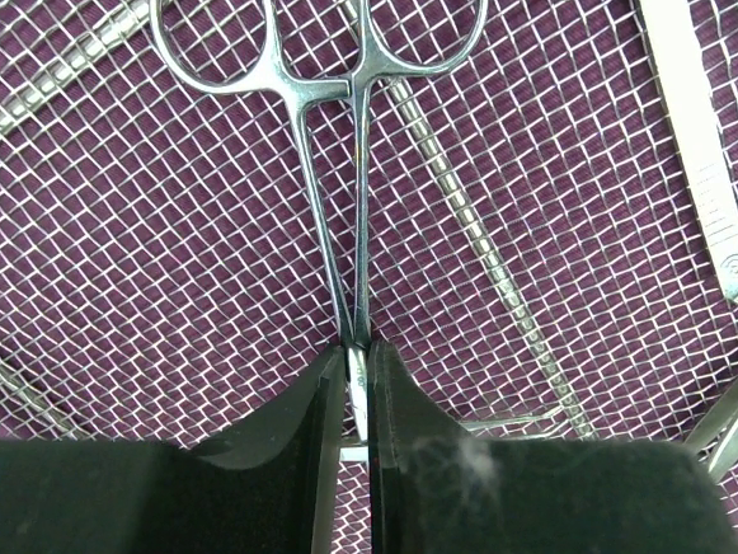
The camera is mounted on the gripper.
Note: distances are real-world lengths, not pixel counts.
Please estimate how far the point at [250, 388] lies from the point at [559, 404].
99 mm.
Please estimate how far the point at [46, 357] lies from the point at [427, 318].
118 mm.
Please estimate how far the point at [465, 135] lies from the point at [393, 418].
72 mm.
depth of the point at [250, 388] relative to the point at [291, 423], how much more
72 mm.
Let me know whether the point at [427, 318] is farther from the camera than 290 mm. Answer yes or no.
No.
How far back from the lens is the point at [559, 404]?
159 mm.
